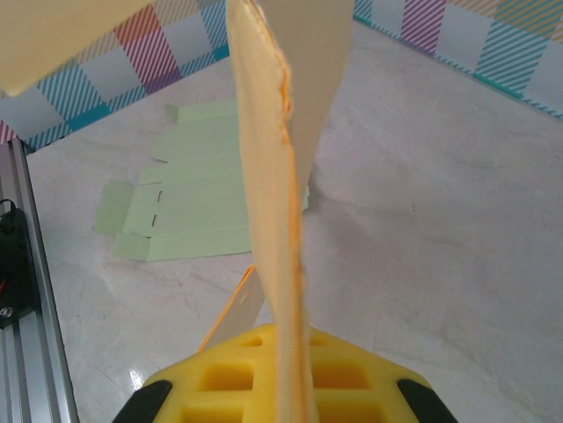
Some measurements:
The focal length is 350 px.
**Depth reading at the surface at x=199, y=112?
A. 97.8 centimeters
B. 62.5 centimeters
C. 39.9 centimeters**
B

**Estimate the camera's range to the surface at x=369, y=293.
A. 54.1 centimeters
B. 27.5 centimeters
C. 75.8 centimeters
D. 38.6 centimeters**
D

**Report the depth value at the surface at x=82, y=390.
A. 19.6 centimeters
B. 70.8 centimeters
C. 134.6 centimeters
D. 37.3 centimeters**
D

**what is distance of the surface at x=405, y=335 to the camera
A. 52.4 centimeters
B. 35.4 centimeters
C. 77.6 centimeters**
B

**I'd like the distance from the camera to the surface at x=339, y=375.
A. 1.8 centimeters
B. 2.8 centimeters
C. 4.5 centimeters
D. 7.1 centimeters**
D

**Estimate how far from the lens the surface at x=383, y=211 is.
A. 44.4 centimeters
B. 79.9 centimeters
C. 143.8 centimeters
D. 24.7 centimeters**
A

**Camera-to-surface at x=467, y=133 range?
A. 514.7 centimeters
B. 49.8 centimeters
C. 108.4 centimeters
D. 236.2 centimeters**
B

